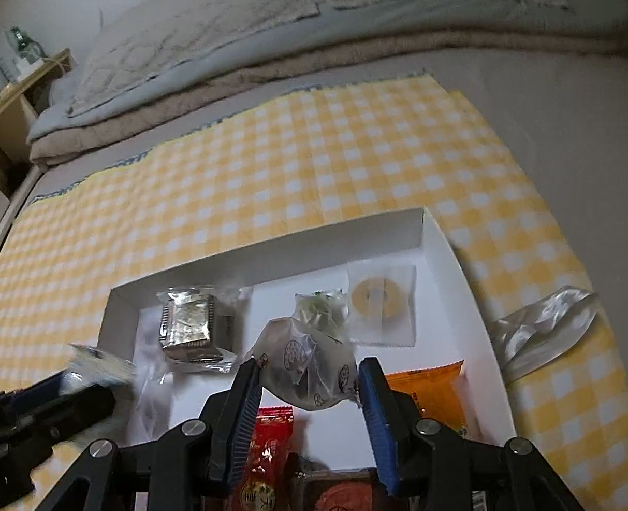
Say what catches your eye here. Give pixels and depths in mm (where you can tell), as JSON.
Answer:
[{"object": "clear pouch", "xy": [308, 363]}, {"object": "red packet", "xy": [258, 478], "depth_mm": 168}]

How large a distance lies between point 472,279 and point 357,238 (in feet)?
0.354

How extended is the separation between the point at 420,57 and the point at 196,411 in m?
0.741

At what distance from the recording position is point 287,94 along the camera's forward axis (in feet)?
1.639

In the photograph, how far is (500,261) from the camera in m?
0.254

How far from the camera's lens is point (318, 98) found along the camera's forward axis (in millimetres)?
477

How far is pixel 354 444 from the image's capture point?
0.198m

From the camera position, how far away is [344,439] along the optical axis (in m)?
0.201

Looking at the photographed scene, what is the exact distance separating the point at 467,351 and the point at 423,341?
38 mm

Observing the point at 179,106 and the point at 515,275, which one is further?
the point at 179,106

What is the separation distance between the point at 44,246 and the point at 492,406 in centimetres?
72.5

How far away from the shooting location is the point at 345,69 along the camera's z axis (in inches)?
24.01

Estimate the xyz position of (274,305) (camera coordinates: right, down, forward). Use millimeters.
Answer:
(-36, 44, 283)

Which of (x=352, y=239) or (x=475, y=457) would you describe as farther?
(x=352, y=239)

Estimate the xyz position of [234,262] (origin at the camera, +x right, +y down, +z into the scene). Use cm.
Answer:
(-7.1, 0.6, 28.0)

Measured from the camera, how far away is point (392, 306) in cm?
24.9

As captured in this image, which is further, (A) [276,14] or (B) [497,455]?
(A) [276,14]

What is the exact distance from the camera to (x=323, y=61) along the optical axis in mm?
615
